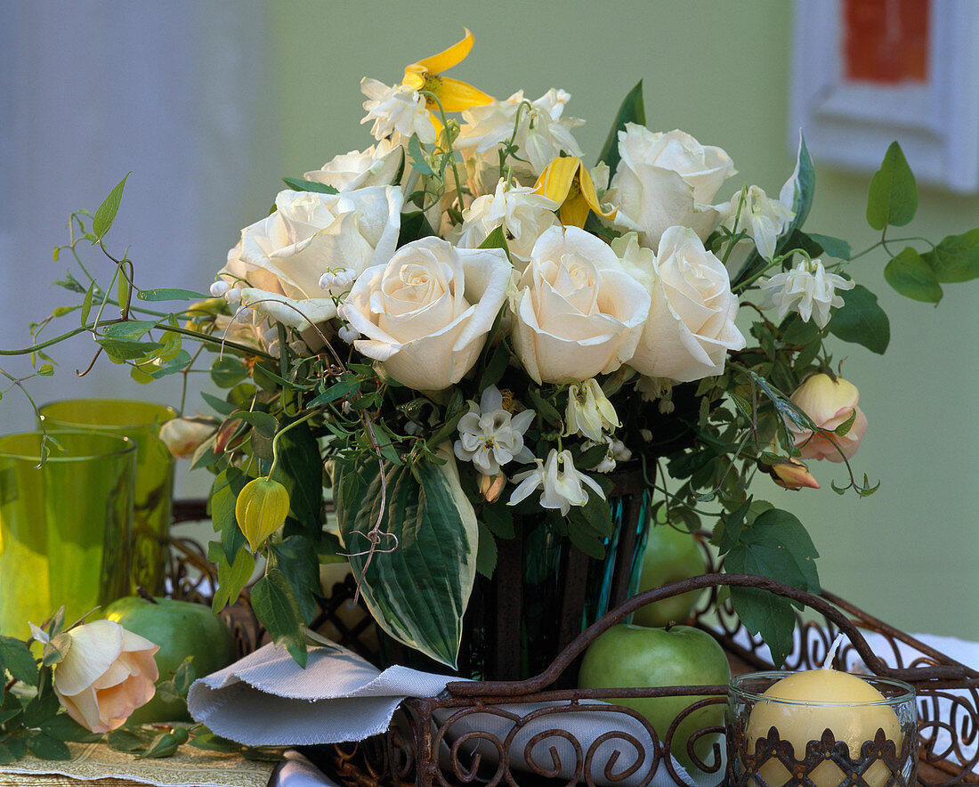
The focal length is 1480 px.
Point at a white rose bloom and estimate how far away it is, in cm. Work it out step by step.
Location: (311, 251)
Endpoints: (228, 299), (402, 196)
Apparent size = sqrt((402 - 228)**2 + (299 - 196)**2) = 202 px
Actual size ~ 10.0 cm
Distance from the camera = focal length * actual size / apparent size = 1480 * 10.0 / 202 = 73.3 cm
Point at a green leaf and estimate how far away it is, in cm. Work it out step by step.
Location: (418, 550)
Endpoints: (389, 464), (446, 664)
Apparent size = sqrt((446 - 389)**2 + (664 - 464)**2) = 208 px
Actual size ~ 10.1 cm
Distance from the camera = focal length * actual size / apparent size = 1480 * 10.1 / 208 = 71.9 cm
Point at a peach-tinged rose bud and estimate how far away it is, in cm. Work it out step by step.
Location: (105, 675)
Endpoints: (82, 726), (125, 629)
Apparent size = sqrt((125 - 82)**2 + (726 - 629)**2) = 106 px
Actual size ~ 5.5 cm
Distance from the camera = focal length * actual size / apparent size = 1480 * 5.5 / 106 = 76.8 cm
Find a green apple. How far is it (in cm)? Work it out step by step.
Location: (659, 669)
Endpoints: (601, 636), (723, 719)
Apparent size = sqrt((723 - 601)**2 + (719 - 636)**2) = 148 px
Actual size ~ 7.5 cm
Distance from the camera = focal length * actual size / apparent size = 1480 * 7.5 / 148 = 75.0 cm
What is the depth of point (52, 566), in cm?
85.6
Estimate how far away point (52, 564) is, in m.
0.856
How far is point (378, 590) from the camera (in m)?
0.728
